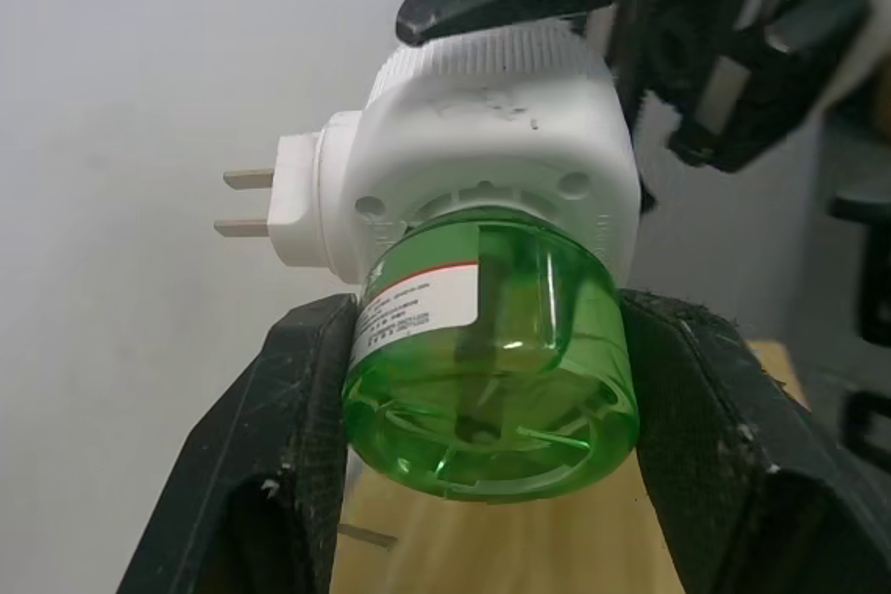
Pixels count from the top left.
So how far away from us is the green liquid bottle in this picture? A rough figure will do.
Answer:
Around 73 millimeters.
With the gripper opened to 20 millimeters, will the green liquid bottle fit between the fingers? Write 1 for yes and 0 for no.
Answer:
0
